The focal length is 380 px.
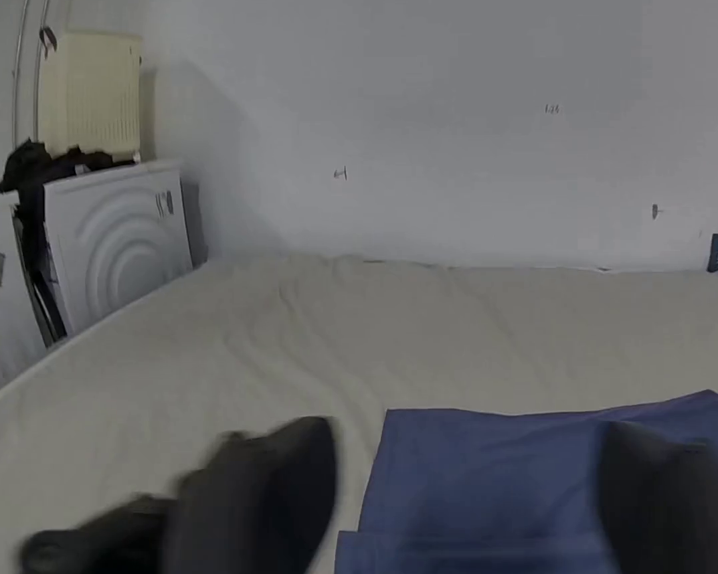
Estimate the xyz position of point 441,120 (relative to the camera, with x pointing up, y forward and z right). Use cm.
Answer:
(47.7, 100.4, 21.9)

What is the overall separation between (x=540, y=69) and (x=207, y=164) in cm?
120.0

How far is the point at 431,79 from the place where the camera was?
3.188ft

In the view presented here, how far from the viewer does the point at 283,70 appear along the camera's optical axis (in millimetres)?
1128

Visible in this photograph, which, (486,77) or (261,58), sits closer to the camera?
(486,77)

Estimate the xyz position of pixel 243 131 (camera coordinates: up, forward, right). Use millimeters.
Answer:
(527, 1261, -435)

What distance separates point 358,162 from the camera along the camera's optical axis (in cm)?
114.2

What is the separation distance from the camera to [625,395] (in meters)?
0.43

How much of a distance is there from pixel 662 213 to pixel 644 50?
49.7cm

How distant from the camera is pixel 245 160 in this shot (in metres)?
1.30

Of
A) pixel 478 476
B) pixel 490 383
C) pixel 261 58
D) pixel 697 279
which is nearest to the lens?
pixel 478 476

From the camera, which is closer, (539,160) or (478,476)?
(478,476)

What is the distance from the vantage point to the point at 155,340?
2.370 feet

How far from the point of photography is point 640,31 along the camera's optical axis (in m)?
0.68

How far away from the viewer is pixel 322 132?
1151 mm

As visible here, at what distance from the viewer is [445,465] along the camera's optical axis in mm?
393

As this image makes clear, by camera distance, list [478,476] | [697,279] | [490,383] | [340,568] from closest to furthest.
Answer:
[340,568], [478,476], [490,383], [697,279]

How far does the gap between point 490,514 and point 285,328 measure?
20.26 inches

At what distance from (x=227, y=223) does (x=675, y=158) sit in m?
1.54

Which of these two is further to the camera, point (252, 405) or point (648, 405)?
point (252, 405)

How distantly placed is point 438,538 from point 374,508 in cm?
7.3

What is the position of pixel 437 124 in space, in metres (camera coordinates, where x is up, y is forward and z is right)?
(0.469, 1.012, 0.210)

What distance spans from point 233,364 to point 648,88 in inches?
47.77
